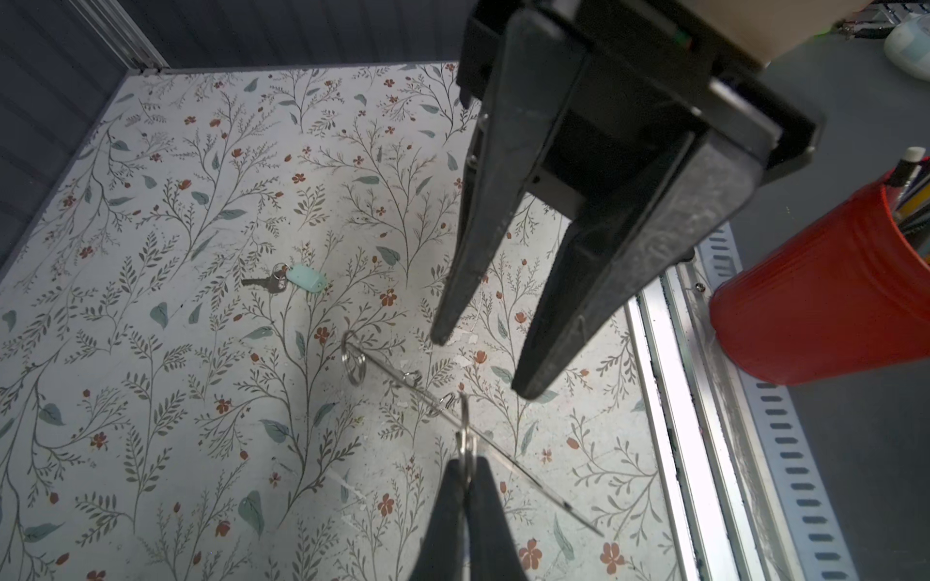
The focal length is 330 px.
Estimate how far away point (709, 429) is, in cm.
29.3
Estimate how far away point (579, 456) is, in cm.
28.8
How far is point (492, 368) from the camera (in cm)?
32.0
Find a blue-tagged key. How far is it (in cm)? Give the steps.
Position in the image: (305, 277)
Edge pixels: (288, 268), (324, 288)
Span in the image = √((324 − 288)² + (288 − 268)²) = 41 px
True span ≈ 4.9 cm
Distance = focal length × true span / span in the image = 330 × 4.9 / 41 = 39.4 cm
